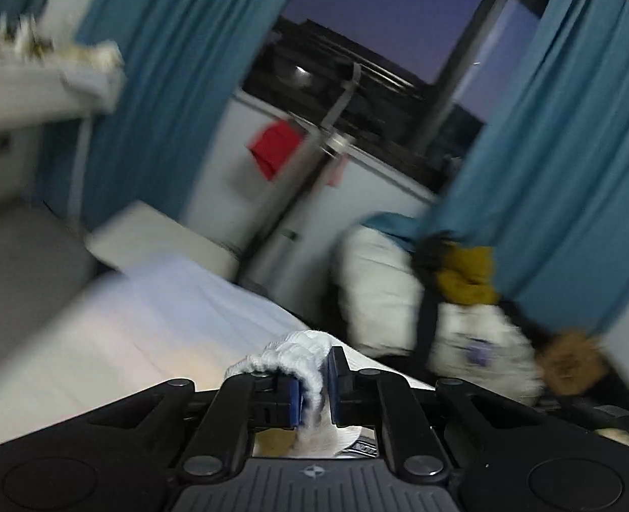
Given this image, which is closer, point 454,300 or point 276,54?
point 454,300

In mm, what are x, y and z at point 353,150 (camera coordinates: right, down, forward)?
(165, -444, 1553)

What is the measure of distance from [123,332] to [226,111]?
1343mm

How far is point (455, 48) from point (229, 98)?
1063mm

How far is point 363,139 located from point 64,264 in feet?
4.654

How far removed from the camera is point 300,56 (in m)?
1.560

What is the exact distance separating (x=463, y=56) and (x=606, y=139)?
31.91 inches

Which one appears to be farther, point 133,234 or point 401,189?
point 401,189

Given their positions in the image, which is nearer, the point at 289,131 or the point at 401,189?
the point at 289,131

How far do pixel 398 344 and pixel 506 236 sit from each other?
0.865 m

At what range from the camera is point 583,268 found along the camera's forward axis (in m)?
1.580

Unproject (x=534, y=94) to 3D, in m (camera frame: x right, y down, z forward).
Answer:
(0.924, -0.691, 1.294)

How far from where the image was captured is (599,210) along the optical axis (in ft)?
4.825

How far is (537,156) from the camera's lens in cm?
143.6

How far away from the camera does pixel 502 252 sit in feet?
5.231

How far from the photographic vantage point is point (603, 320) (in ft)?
5.491

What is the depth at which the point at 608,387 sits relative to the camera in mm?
1320

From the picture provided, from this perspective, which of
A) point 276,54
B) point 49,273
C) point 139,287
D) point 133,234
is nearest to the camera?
point 139,287

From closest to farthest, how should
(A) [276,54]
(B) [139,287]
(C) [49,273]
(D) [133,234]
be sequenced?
(B) [139,287], (D) [133,234], (C) [49,273], (A) [276,54]

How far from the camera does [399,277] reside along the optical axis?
121.2cm

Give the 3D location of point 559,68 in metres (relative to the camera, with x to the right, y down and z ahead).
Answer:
(1.072, -0.834, 1.254)

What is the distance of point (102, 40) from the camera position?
1.311m

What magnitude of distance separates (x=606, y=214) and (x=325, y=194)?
142.0 centimetres
